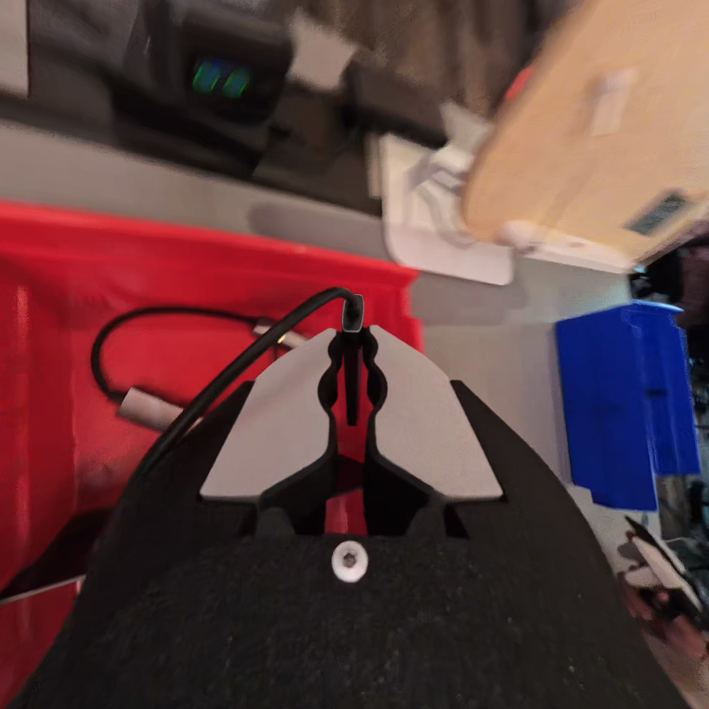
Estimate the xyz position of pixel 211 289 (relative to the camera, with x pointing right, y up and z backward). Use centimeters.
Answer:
(-9.4, 4.3, -19.5)

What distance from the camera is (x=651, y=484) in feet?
1.265

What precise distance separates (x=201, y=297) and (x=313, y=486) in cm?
18.1

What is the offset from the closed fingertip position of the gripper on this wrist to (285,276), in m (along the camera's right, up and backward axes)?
(-0.042, 0.039, -0.044)

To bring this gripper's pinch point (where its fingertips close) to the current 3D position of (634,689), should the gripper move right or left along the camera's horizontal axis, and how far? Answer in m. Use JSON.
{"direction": "right", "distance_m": 0.039}

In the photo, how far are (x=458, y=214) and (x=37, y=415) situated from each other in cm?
26.2

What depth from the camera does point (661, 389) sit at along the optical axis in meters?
0.519

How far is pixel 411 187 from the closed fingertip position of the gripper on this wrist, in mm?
279

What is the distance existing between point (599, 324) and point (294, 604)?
21.27 inches

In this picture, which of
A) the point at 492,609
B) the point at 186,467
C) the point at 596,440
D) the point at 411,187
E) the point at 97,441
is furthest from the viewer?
the point at 596,440

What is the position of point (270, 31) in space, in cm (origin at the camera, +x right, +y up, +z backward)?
(-5.0, 19.2, -17.7)

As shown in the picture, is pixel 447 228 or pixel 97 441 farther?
pixel 447 228

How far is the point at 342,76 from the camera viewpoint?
301 millimetres

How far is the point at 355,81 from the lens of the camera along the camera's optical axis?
0.285 m

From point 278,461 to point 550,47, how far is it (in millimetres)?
203

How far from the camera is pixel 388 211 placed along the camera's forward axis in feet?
1.056

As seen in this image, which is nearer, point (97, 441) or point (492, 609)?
point (492, 609)

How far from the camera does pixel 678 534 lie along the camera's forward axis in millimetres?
2413

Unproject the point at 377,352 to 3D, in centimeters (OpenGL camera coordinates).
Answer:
(0.8, 0.1, -10.8)

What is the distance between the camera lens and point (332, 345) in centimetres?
11.3

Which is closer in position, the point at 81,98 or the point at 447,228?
the point at 81,98

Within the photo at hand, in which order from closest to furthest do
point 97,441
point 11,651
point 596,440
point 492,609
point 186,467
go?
1. point 492,609
2. point 186,467
3. point 11,651
4. point 97,441
5. point 596,440

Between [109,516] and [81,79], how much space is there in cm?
28.2

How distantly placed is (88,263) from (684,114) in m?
0.359

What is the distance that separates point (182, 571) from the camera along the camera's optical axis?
0.157 feet

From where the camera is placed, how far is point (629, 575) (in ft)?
1.405

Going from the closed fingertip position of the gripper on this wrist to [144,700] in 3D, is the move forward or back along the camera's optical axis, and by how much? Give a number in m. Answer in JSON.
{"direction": "back", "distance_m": 0.107}
